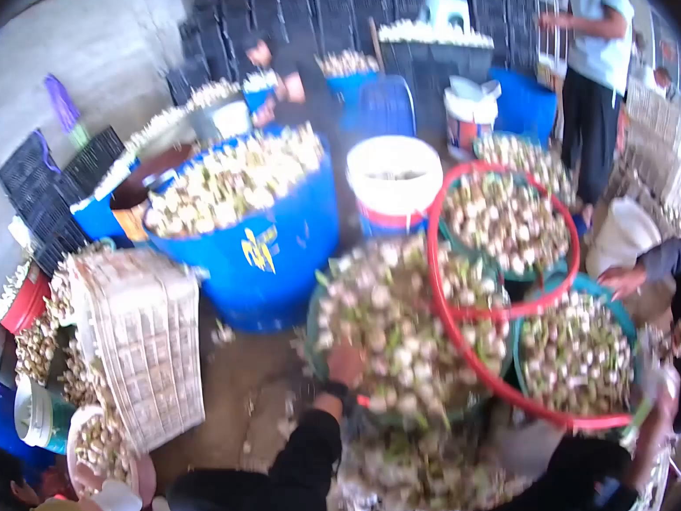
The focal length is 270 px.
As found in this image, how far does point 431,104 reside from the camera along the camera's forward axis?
141.6cm

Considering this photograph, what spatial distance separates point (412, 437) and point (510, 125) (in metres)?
1.552

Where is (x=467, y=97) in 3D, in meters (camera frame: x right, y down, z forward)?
(0.717, -0.903, 1.218)

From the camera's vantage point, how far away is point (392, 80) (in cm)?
143.9

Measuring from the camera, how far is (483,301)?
2.082 ft

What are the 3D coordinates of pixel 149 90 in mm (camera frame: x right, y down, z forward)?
(-1933, -1735, 1853)

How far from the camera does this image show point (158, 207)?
67.6 centimetres

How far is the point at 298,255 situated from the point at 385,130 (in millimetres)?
1381

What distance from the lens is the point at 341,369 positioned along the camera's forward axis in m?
0.491

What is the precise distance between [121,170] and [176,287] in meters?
1.170

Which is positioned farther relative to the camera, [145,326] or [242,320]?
[242,320]

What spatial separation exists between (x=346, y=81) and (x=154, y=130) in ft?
5.547

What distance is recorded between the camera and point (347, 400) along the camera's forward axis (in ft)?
1.363

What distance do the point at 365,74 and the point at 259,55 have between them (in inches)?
25.87

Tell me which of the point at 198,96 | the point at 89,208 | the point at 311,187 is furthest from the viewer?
the point at 198,96

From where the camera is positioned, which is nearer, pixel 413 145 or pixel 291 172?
pixel 291 172

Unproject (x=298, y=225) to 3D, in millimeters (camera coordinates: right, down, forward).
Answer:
(-100, -72, 646)

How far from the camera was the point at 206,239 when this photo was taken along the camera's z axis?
1.854 feet

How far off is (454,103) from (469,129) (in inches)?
6.46

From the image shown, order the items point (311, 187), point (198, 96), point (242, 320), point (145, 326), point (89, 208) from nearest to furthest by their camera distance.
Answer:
1. point (145, 326)
2. point (311, 187)
3. point (242, 320)
4. point (89, 208)
5. point (198, 96)

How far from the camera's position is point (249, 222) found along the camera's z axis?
1.823 feet

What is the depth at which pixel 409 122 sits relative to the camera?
1.648 metres
